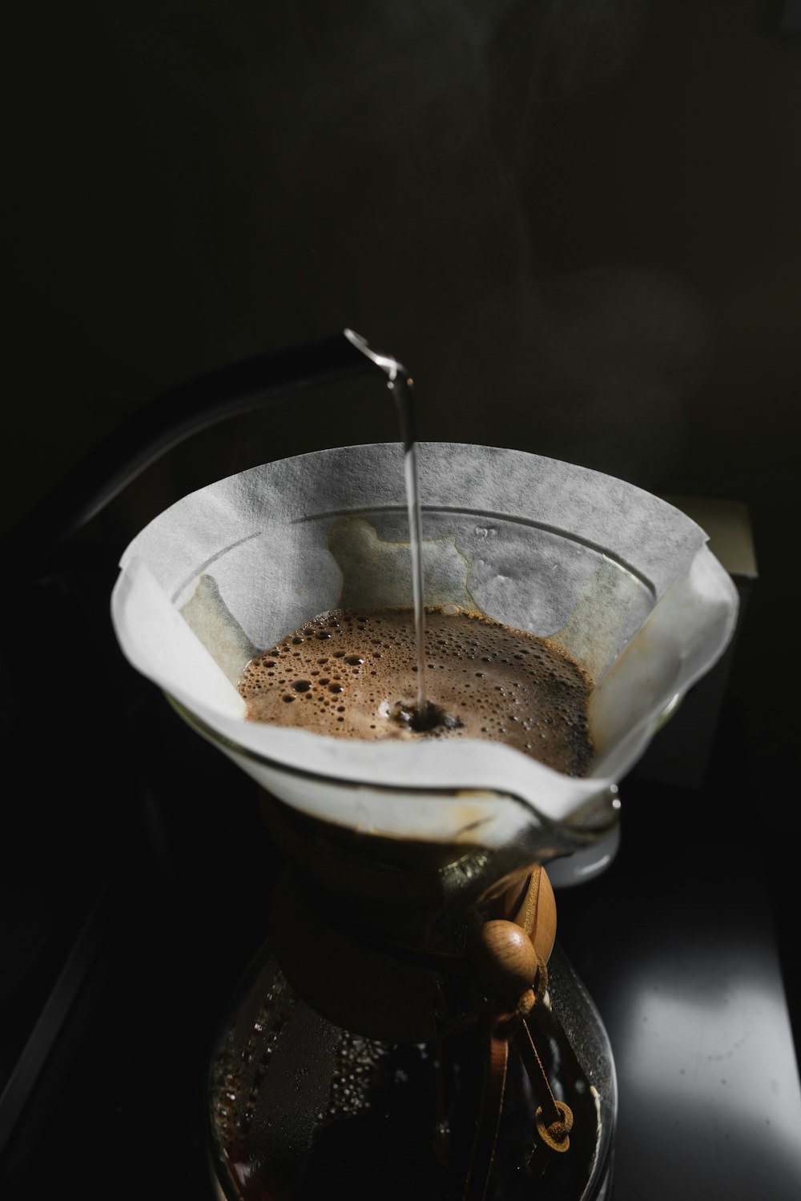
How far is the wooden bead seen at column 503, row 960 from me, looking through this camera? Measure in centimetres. Estimated at 26.5cm.
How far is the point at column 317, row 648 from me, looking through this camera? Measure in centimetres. Estimated at 32.2cm.
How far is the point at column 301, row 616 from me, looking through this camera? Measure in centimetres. Estimated at 33.0cm.
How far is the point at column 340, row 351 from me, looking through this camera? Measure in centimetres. Estimated at 24.5cm.
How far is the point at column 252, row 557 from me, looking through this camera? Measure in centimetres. Estimated at 31.4cm.
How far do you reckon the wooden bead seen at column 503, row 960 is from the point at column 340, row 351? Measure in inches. Just about 5.7in.
